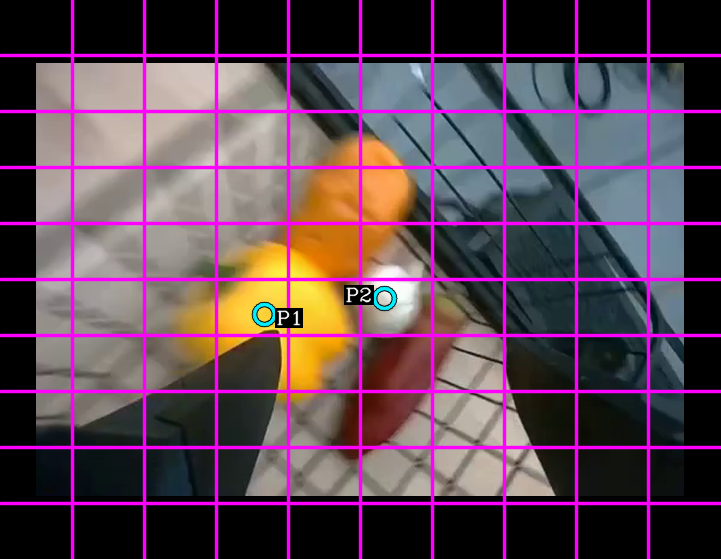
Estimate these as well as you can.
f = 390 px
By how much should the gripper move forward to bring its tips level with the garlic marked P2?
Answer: ~11.2 cm
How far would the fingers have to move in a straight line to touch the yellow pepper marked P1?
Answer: ~8.8 cm
